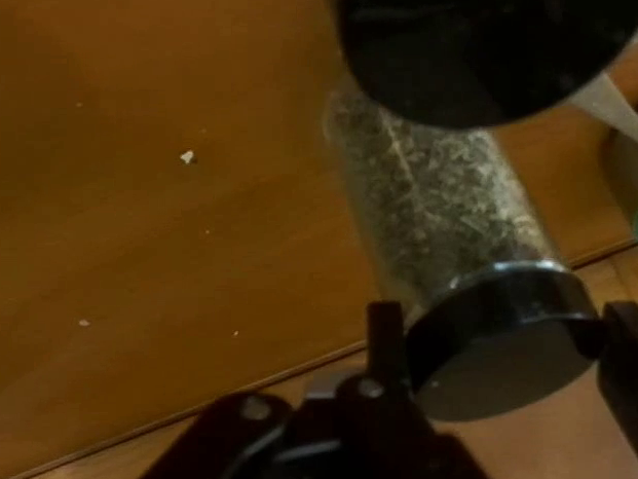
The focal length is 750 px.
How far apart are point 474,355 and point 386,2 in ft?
0.251

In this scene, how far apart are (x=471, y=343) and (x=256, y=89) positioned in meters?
0.110

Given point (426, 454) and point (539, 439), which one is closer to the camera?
point (426, 454)

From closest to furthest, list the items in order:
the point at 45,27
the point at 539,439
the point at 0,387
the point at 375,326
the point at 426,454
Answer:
the point at 426,454 < the point at 375,326 < the point at 45,27 < the point at 539,439 < the point at 0,387

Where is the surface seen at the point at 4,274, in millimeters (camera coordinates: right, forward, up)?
(-109, 270, -12)

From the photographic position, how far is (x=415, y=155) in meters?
0.175

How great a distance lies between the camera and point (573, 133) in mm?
252

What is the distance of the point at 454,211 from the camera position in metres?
0.163

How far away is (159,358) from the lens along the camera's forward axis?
328 millimetres

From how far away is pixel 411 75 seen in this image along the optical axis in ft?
0.338

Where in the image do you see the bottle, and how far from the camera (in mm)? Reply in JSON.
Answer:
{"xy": [440, 196], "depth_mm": 166}

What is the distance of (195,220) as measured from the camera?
261mm

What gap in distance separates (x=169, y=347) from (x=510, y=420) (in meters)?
0.145

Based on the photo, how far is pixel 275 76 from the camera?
0.217m

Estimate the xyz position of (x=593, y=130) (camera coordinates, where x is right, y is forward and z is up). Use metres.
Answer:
(0.093, 0.251, 0.037)

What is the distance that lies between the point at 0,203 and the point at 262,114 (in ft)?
0.286

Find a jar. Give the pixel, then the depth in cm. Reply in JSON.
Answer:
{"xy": [496, 11], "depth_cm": 9.6}

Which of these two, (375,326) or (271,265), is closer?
(375,326)

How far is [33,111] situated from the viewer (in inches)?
8.48
